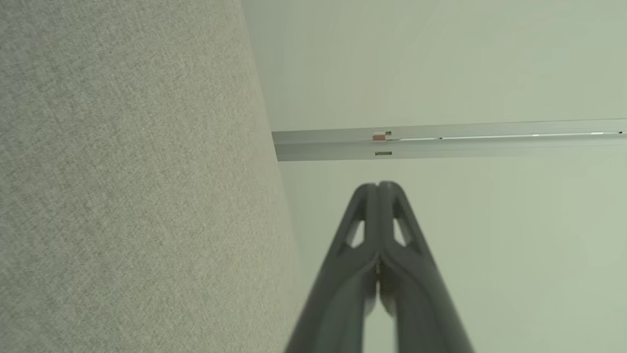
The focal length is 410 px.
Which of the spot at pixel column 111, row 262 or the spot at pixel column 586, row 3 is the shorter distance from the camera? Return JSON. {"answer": "spot at pixel column 111, row 262"}
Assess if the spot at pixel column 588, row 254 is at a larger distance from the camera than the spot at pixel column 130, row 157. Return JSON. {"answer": true}
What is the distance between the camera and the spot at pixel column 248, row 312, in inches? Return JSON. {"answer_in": 15}
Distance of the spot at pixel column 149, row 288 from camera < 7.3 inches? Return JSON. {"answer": false}
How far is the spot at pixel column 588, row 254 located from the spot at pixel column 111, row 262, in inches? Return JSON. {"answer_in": 40}
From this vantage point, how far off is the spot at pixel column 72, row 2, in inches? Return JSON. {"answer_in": 8}
